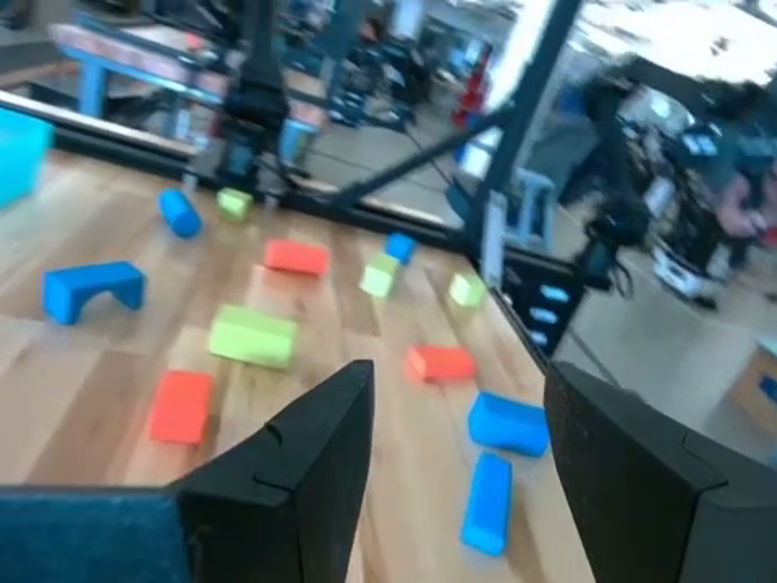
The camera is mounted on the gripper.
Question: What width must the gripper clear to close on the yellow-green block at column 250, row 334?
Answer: Approximately 39 millimeters

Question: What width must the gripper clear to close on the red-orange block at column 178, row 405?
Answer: Approximately 31 millimeters

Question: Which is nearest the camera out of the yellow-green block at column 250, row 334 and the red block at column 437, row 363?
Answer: The yellow-green block

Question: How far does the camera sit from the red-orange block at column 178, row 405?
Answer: Approximately 311 millimeters

